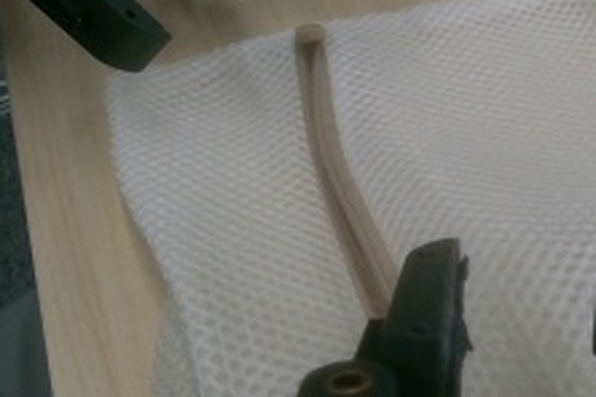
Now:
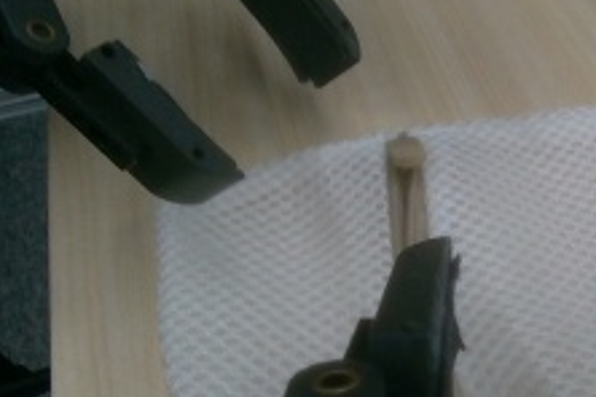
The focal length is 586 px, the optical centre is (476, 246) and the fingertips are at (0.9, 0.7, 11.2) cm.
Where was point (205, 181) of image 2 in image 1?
[139, 41]
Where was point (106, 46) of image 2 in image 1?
out of view
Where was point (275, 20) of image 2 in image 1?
out of view
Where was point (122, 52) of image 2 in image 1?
out of view
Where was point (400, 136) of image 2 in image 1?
[305, 24]
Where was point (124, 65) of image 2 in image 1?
out of view
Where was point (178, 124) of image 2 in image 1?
out of view
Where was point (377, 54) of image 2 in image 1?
out of view
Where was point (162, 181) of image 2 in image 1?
[103, 46]
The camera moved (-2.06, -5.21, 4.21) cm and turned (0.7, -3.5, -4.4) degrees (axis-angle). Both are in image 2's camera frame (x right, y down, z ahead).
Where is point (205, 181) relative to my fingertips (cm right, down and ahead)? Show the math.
In image 1: (139, 41)
Lens distortion: small
With the camera's turn undone = (139, 41) rotated by (-0.7, 3.5, 4.4) degrees = (202, 32)
Disparity in y = 32 − 181 = -149 px
Pixels from centre = 32 − 246 = -214 px
Depth = (focal length × move down − pixels from centre × move ahead) ÷ disparity = (586 × (-5.21) − (-214) × 4.21) ÷ (-149) = (-3053.06 − (-900.94)) ÷ (-149) = -2152.12 ÷ (-149) = 14.4 cm
Right of the camera = (x − centre x) × depth ÷ focal length = (205 − 476) × 14.4 ÷ 586 = -6.7 cm
Down from the camera = (y − centre y) × depth ÷ focal length = (181 − 246) × 14.4 ÷ 586 = -1.6 cm
Offset = (right, down, depth) − fingertips = (-6.7, -1.6, 14.4) − (0.9, 0.7, 11.2) = (-7.6, -2.3, 3.2) cm
Would the fingertips close on that exact spot? no
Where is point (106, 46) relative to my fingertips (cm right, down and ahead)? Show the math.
In image 1: out of view, so can't triangulate
Estimated depth ≈ 12.1 cm
Right of the camera = (x − centre x) × depth ÷ focal length = (106 − 476) × 12.1 ÷ 586 = -7.6 cm
Down from the camera = (y − centre y) × depth ÷ focal length = (46 − 246) × 12.1 ÷ 586 = -4.1 cm
Offset = (right, down, depth) − fingertips = (-7.6, -4.1, 12.1) − (0.9, 0.7, 11.2) = (-8.5, -4.8, 0.9) cm
Would the fingertips close on that exact spot? no
